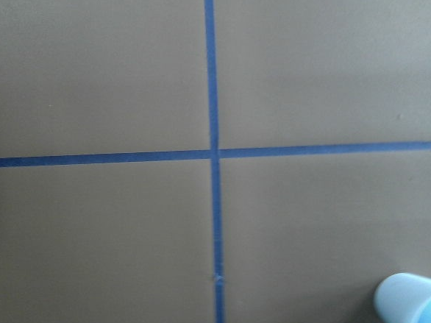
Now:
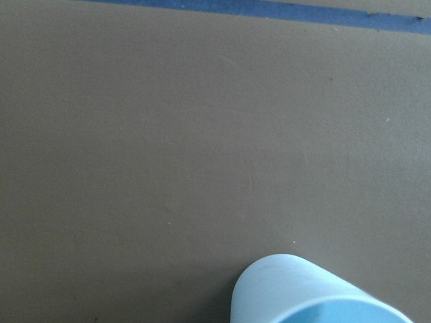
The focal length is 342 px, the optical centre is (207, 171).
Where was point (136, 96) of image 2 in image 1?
[310, 201]
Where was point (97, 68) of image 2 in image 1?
[288, 189]
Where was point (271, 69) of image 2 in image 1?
[378, 178]
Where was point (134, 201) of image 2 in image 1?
[315, 256]
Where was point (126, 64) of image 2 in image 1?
[303, 185]
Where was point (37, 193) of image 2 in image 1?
[264, 258]
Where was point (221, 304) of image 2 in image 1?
[367, 307]
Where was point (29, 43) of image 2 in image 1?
[253, 180]
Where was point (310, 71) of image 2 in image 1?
[398, 176]
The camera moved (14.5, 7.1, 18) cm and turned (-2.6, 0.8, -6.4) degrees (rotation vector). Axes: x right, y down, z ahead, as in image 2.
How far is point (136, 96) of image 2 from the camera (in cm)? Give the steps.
Match in image 1: (310, 201)
Lens distortion: small
Without the rotation = (310, 201) rotated by (2.6, -0.8, 6.4) degrees = (301, 196)
Shift in x = 301 - 136 = 165 px
Pixels from centre = 301 - 207 = 94 px
Depth = (focal length * move right - pixels from centre * move ahead) / shift = (342 * 14.5 - 94 * 18) / 165 = (4959 - 1692) / 165 = 3267 / 165 = 19.8 cm
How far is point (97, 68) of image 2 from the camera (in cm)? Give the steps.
Match in image 1: (288, 189)
Lens distortion: small
Without the rotation = (288, 189) rotated by (2.6, -0.8, 6.4) degrees = (281, 182)
Shift in x = 281 - 97 = 184 px
Pixels from centre = 281 - 207 = 74 px
Depth = (focal length * move right - pixels from centre * move ahead) / shift = (342 * 14.5 - 74 * 18) / 184 = (4959 - 1332) / 184 = 3627 / 184 = 19.7 cm
